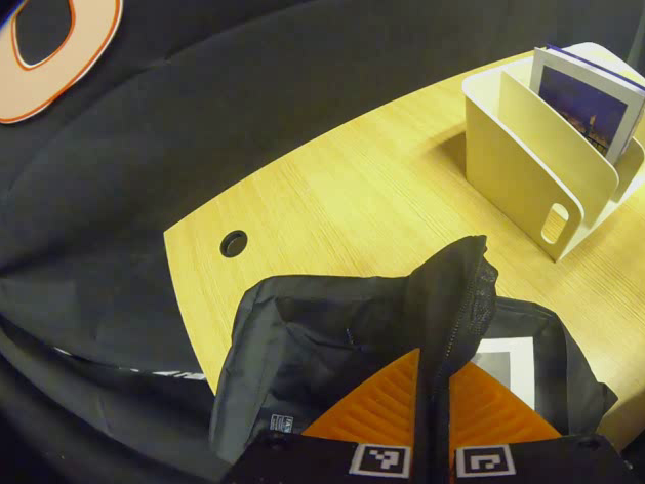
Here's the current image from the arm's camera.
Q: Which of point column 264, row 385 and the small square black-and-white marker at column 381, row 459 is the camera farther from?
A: point column 264, row 385
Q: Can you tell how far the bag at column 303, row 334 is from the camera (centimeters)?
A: 39 cm
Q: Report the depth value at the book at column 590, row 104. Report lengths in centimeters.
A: 28 cm
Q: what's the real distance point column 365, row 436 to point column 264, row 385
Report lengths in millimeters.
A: 315 mm
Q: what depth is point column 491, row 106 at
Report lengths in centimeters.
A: 41 cm
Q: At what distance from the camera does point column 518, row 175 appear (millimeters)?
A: 364 mm
